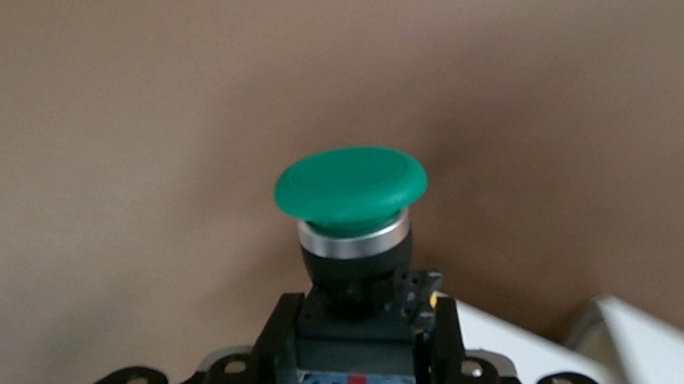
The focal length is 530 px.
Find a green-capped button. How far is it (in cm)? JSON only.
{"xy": [345, 189], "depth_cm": 13.3}
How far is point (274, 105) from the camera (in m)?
0.398
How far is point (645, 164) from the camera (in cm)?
37.6
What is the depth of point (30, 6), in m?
0.400
